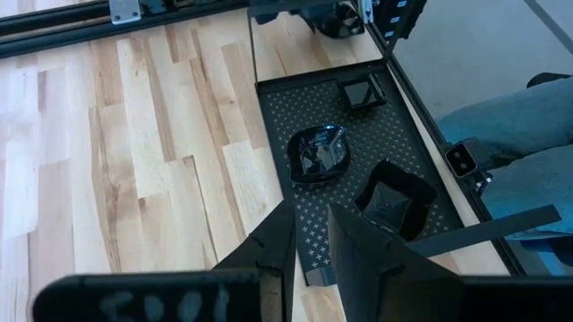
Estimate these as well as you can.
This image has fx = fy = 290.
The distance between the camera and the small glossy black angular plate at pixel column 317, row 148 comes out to four hundred twelve millimetres.
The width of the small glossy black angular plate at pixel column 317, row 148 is eighty-six millimetres.
